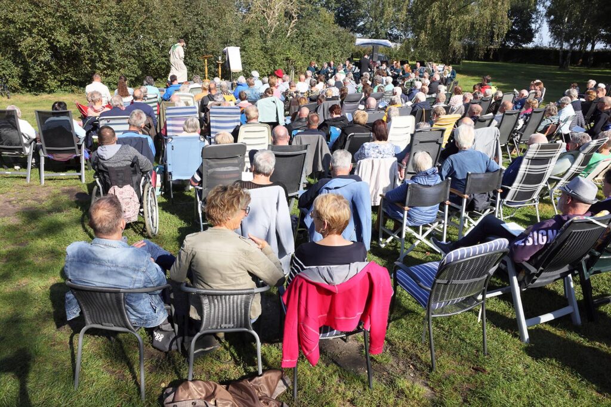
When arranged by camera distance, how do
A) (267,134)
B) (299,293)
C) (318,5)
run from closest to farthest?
(299,293), (267,134), (318,5)

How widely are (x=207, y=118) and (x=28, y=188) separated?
12.4 feet

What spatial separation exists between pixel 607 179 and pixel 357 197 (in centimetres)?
237

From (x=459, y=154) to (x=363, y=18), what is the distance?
2560 inches

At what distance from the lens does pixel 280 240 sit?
420 cm

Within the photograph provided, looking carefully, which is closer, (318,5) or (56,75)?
(56,75)

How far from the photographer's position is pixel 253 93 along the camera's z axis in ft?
42.8

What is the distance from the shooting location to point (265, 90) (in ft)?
37.1

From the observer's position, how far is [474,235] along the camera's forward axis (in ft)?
14.6

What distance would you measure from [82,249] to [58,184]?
5.07 meters

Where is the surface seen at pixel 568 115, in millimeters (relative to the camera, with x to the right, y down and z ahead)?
(5557, -1867, 9906)

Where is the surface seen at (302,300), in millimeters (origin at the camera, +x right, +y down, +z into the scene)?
(-20, 588, 2850)

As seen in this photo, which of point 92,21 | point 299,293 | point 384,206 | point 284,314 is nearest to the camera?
point 299,293

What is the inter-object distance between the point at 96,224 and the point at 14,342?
1.44 m

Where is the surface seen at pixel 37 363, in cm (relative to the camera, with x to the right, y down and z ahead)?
(-196, 117, 342)

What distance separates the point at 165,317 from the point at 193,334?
246 millimetres

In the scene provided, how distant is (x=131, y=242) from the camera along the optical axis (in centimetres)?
545

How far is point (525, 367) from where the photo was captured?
354 centimetres

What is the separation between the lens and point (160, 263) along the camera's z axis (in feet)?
12.6

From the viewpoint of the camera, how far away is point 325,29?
1085 inches

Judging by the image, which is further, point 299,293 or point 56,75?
point 56,75

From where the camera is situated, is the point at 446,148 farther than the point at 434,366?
Yes

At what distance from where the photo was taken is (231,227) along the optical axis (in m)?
3.21
